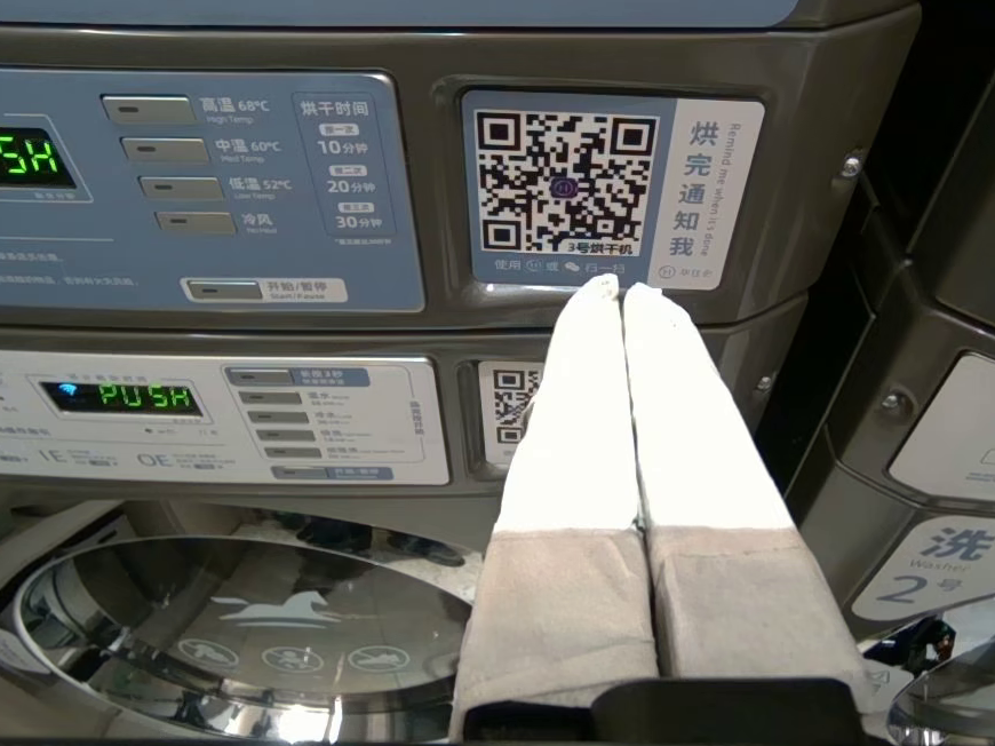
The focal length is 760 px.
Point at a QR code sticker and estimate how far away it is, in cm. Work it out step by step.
Pixel: (564, 161)
Opposite edges: (477, 180), (651, 186)
Size in pixels = √((651 - 477)² + (186 - 180)²) = 174 px
Physical size ≈ 6.1 cm
Distance = focal length · physical size / size in pixels = 760 · 6.1 / 174 = 26.6 cm
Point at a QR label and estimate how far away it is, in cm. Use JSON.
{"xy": [508, 375], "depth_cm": 34.5}
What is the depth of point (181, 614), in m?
0.607
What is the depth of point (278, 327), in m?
0.311
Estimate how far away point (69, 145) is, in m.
0.246
